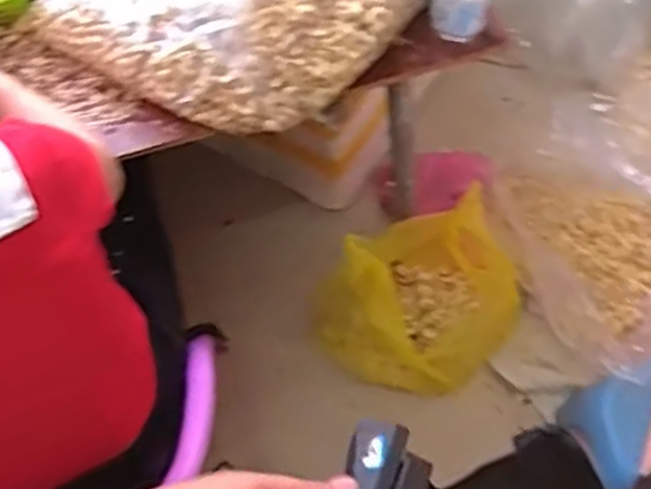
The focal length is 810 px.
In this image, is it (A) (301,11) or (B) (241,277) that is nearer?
(A) (301,11)

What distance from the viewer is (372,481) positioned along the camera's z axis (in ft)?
1.53

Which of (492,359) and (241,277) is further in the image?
(241,277)

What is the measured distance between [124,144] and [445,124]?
30.93 inches

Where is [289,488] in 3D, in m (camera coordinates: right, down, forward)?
(-0.018, 0.122, 0.431)

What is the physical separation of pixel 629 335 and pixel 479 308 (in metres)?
0.23

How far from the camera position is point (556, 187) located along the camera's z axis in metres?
1.37

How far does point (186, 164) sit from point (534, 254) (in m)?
0.64

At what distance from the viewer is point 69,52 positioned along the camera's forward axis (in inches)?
39.42

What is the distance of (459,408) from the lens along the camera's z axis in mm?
1322

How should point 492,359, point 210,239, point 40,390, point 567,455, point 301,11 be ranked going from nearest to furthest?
point 40,390 → point 567,455 → point 301,11 → point 492,359 → point 210,239

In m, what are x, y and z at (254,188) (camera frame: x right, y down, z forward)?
(-0.131, -0.107, 1.509)

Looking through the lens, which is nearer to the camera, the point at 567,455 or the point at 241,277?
the point at 567,455

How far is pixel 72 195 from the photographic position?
0.71 metres

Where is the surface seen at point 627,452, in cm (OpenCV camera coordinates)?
(39.7, 26.9, 109.5)

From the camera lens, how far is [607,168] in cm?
133.6

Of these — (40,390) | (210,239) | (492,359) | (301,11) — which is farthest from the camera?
(210,239)

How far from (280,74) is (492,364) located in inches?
24.98

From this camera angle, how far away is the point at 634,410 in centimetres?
111.1

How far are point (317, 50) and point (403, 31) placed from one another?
0.13 meters

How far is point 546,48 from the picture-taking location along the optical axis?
1503 millimetres

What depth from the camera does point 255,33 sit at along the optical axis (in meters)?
0.94

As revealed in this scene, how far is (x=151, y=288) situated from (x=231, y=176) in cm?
49.0
